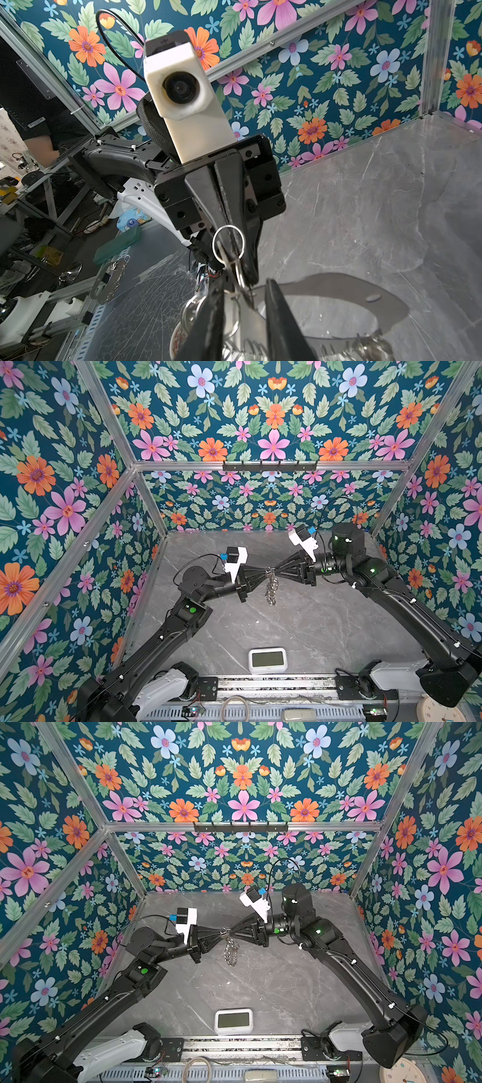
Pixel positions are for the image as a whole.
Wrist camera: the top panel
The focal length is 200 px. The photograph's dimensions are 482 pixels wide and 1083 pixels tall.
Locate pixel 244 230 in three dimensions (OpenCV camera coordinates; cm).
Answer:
(0.2, 2.6, 11.5)

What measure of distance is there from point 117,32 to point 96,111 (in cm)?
23.7

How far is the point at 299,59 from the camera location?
0.589 meters

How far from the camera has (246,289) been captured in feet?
0.314

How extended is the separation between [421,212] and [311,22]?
513 mm

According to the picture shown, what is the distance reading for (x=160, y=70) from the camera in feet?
0.352

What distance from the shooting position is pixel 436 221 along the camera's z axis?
1.409ft

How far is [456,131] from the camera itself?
0.552 meters

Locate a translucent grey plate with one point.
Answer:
[335, 285]

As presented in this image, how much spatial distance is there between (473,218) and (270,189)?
497 millimetres

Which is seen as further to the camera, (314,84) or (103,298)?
(103,298)

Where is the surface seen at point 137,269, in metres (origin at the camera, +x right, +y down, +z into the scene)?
(-0.359, 0.289, 0.715)

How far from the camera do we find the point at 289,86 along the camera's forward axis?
632 millimetres

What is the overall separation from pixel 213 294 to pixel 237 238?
0.038 metres

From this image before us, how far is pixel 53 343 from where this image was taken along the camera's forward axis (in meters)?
0.668

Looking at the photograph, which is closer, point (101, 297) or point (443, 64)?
point (443, 64)

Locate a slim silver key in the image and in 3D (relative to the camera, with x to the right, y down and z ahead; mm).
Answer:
[241, 285], at (0, 48, 101)

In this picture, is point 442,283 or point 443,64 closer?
point 442,283

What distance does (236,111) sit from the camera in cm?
67.1
